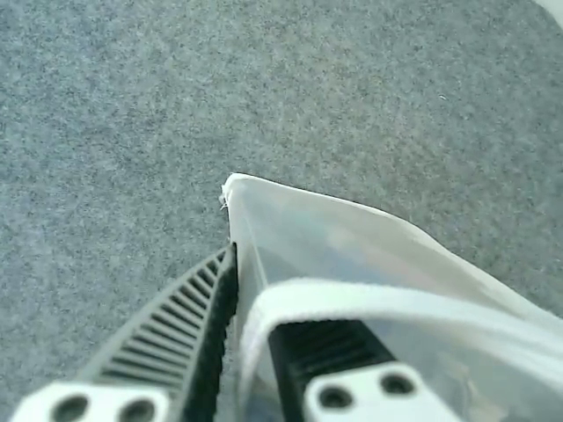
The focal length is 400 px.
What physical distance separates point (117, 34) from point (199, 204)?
13.3 cm

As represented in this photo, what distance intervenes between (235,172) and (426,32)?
0.189 m

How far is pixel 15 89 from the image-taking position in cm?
26.4

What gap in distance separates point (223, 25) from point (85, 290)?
0.676ft

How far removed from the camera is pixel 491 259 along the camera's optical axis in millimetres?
287

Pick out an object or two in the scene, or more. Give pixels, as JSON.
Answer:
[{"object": "translucent pouch", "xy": [352, 254]}]

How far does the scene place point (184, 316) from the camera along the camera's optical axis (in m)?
0.100

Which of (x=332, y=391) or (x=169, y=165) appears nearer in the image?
(x=332, y=391)

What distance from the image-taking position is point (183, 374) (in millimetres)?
83

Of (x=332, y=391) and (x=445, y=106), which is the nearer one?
(x=332, y=391)

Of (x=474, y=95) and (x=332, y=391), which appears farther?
(x=474, y=95)

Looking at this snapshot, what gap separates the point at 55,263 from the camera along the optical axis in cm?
24.8

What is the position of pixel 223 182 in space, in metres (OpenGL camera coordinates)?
(-0.039, 0.021, -0.271)

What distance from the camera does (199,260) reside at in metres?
0.259

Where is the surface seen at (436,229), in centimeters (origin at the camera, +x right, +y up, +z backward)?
(11.3, -1.1, -28.7)

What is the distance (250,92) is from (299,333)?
0.730ft

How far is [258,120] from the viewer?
0.282 m

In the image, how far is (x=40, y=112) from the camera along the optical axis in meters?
0.263
